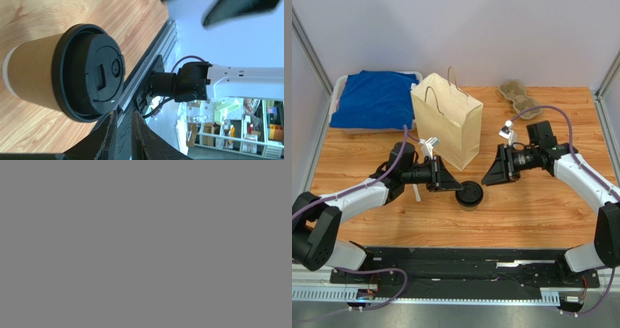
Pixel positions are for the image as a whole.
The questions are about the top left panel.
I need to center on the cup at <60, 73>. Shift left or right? left
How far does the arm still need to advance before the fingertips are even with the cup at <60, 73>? 0.031 metres
